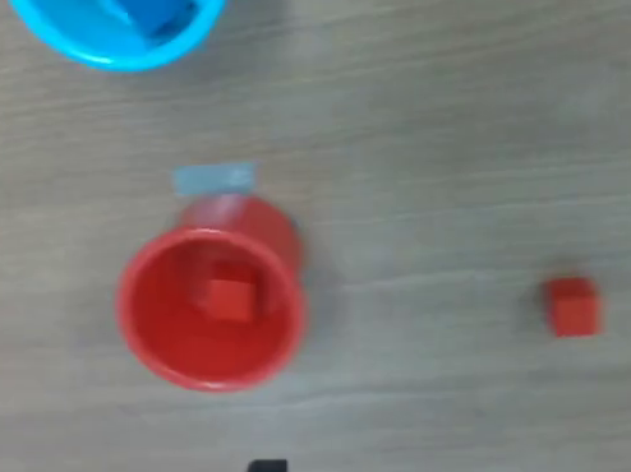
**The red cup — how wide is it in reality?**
about 8.9 centimetres

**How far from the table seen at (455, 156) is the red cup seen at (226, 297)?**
about 15.2 centimetres

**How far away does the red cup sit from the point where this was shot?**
about 44.3 centimetres

